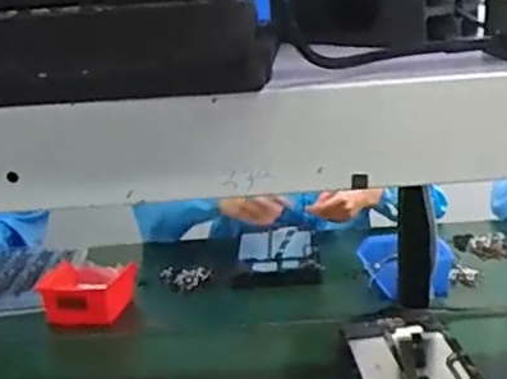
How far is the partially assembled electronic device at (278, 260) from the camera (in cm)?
126.9
